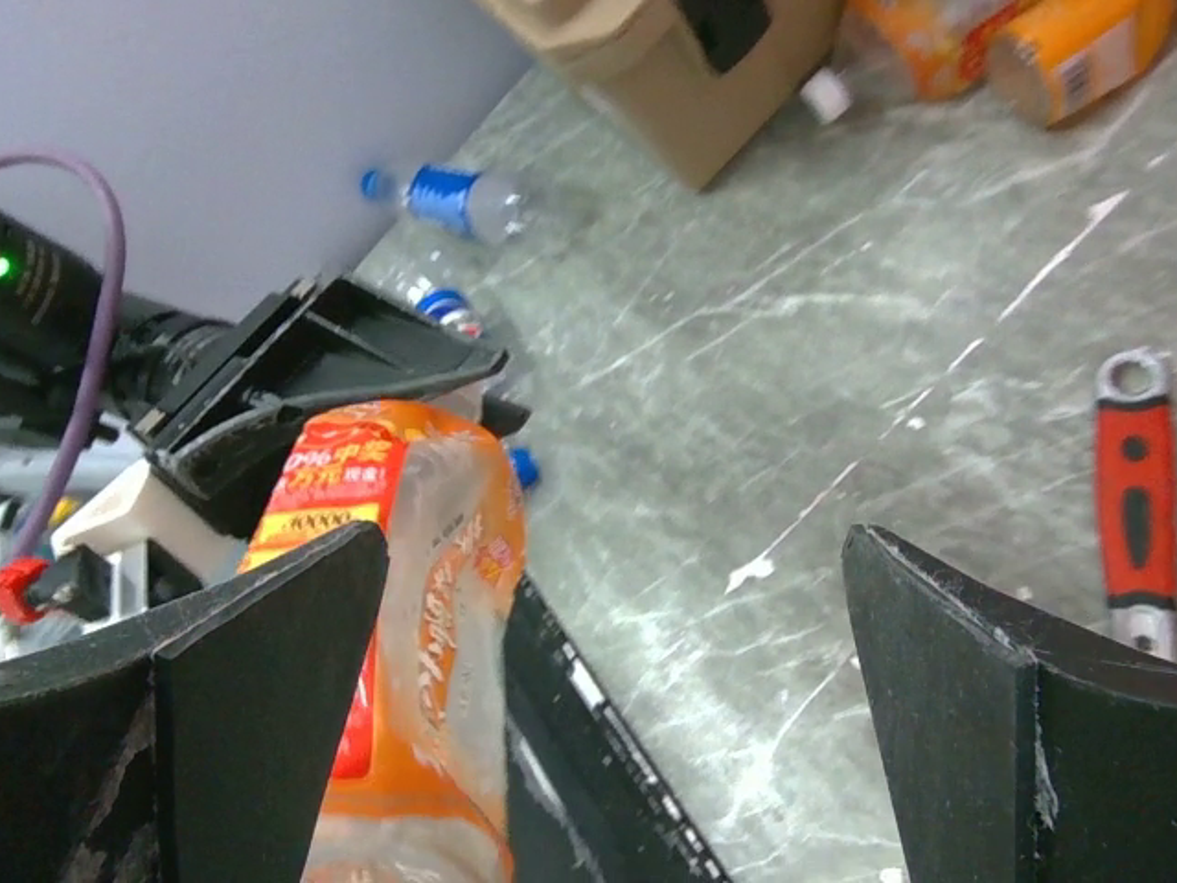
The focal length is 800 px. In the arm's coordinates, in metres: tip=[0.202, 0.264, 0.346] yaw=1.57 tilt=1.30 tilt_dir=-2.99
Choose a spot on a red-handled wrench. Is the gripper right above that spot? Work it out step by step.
Red-handled wrench: pixel (1137, 446)
Spot straight below the gripper: (939, 684)
Offset right in the image: about 0.113 m
Offset up in the image: about 0.109 m
Image right, in the arm's axes = (cos(yaw), sin(yaw)) = (cos(1.57), sin(1.57)) = (0.001, 1.000)
Image up, in the arm's axes = (-sin(yaw), cos(yaw)) = (-1.000, 0.001)
Move = offset right * image right + offset up * image up = 0.113 * (0.001, 1.000) + 0.109 * (-1.000, 0.001) = (-0.109, 0.113) m
Target = tip + move = (0.202, 0.264) + (-0.109, 0.113) = (0.093, 0.377) m
Distance to move = sqrt((-0.109)^2 + 0.113^2) = 0.157 m
Lined up (within 0.02 m)? 0.157 >= 0.02, so no
